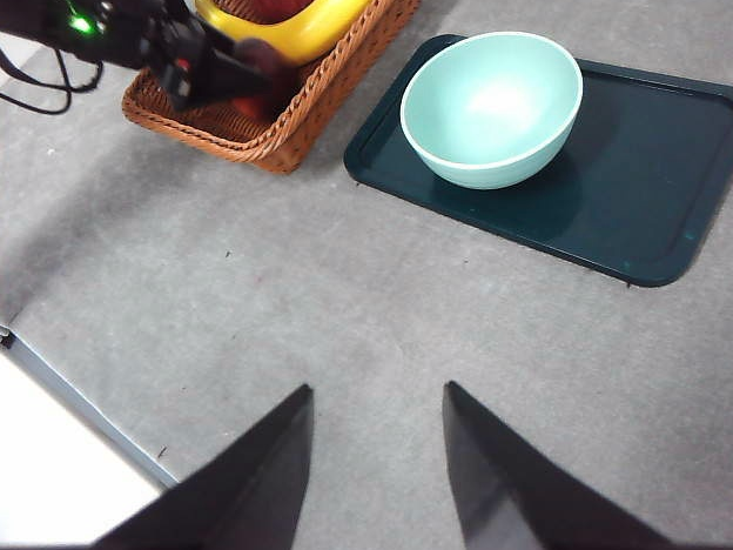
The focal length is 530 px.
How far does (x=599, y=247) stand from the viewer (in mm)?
340

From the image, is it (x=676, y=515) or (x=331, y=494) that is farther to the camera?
(x=331, y=494)

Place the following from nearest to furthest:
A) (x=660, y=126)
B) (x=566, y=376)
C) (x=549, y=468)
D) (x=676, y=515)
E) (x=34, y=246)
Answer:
(x=549, y=468), (x=676, y=515), (x=566, y=376), (x=660, y=126), (x=34, y=246)

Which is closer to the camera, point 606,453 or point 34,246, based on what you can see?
point 606,453

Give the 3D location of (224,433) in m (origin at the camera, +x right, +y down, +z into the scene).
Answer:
(-0.097, 0.108, 0.366)

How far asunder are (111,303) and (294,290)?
17.2 cm

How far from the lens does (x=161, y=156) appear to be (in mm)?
530

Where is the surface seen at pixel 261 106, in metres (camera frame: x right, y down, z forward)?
(-0.091, -0.146, 0.459)

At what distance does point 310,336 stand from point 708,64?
0.35 m

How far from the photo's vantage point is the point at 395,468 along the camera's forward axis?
320 millimetres

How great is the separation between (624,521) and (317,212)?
381 millimetres

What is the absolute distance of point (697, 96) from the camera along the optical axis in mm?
369

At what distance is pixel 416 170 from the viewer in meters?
0.42

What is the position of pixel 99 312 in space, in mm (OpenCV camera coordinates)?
(-227, 32, 457)

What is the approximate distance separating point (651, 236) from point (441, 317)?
5.58 inches

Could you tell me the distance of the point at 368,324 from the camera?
0.37 m

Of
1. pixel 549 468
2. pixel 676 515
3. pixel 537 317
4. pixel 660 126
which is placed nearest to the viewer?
pixel 549 468

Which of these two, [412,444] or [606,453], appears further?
[412,444]

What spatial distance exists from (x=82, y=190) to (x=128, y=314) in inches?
6.95

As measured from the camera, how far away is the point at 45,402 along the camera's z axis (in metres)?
0.43

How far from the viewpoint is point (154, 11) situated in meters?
0.36

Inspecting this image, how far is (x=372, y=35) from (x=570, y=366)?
326 mm

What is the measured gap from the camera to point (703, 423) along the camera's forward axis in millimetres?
281
